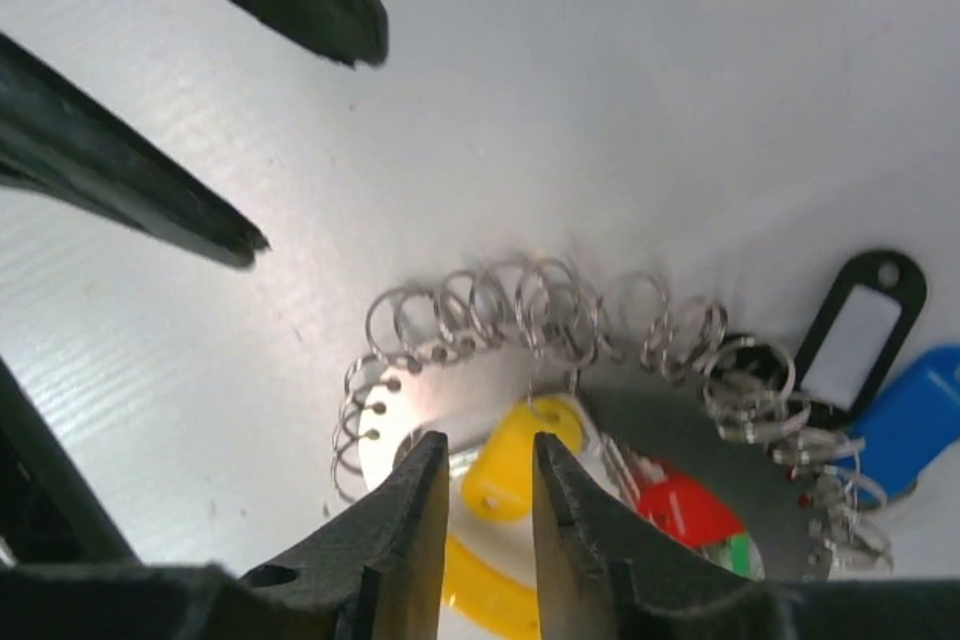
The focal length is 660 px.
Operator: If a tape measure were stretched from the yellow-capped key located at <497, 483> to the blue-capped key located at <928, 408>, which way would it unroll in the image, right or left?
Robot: right
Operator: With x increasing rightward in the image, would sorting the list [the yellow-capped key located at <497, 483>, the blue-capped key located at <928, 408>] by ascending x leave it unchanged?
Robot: yes
